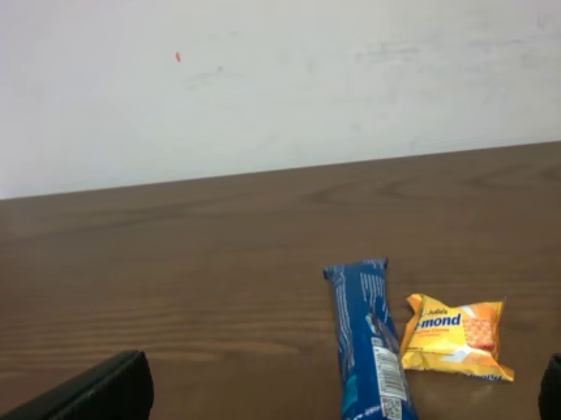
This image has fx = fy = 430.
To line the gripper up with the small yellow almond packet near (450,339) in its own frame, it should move 71 millimeters to the right and 117 millimeters down.
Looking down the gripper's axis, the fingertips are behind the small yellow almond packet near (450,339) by 146 millimeters.
